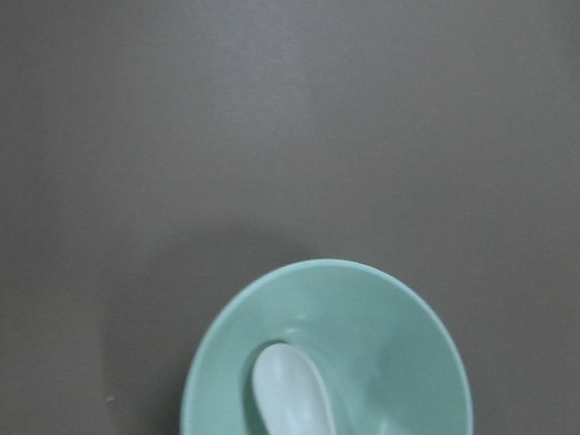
In camera coordinates, the spot at pixel column 403, row 112 has a depth of 0.329 m.
From the lens, the spot at pixel column 296, row 243 is about 0.285 m away.
The camera's distance to the spot at pixel column 297, row 227 comes out to 0.288 m.
The Euclidean distance from the spot at pixel column 197, row 174 to the spot at pixel column 378, row 359 measures 0.135 m.
In camera coordinates, the spot at pixel column 197, row 174 has a depth of 0.274 m.
From the viewpoint of this photo, the spot at pixel column 8, row 53 is 0.254 m away.
In this image, the depth of the spot at pixel column 378, row 359 is roughly 0.266 m.
